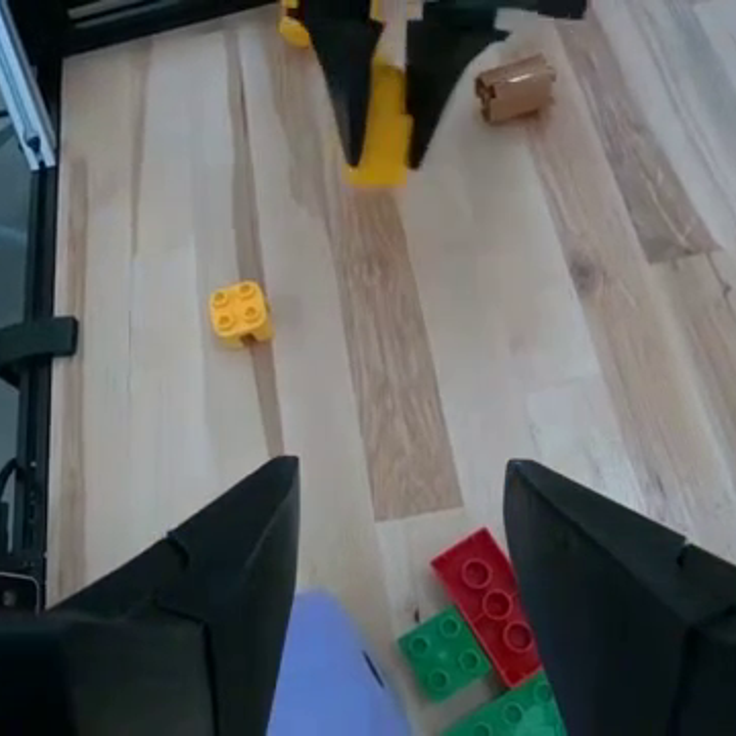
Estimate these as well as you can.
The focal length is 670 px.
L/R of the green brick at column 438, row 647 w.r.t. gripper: right
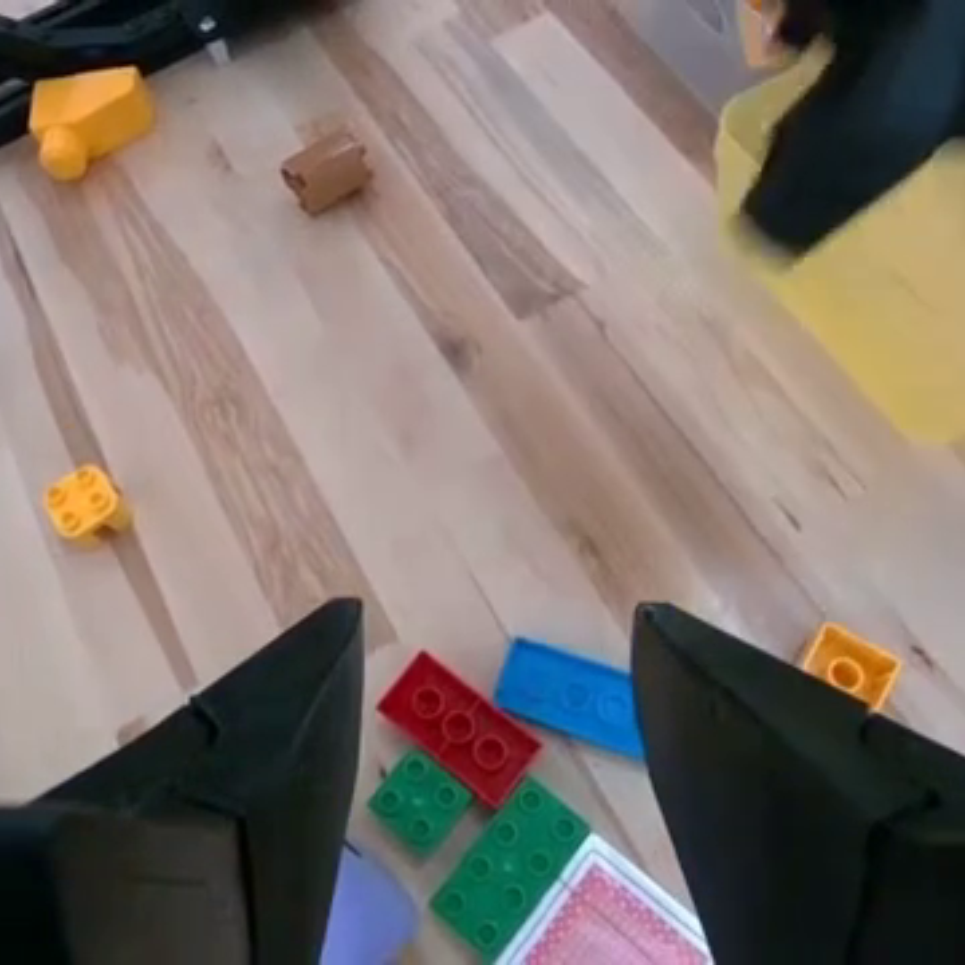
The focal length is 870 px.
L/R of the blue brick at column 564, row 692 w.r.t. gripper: right
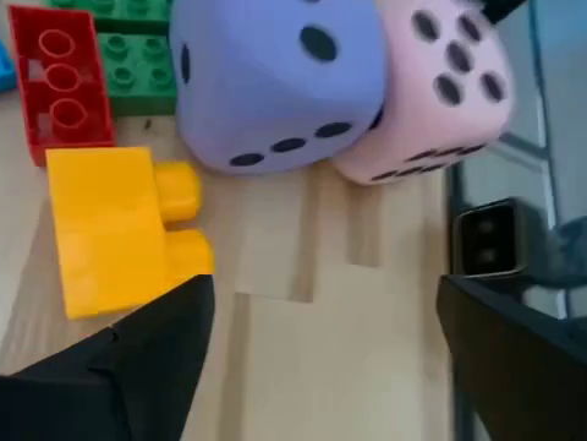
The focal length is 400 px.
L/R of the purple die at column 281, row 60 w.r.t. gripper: left
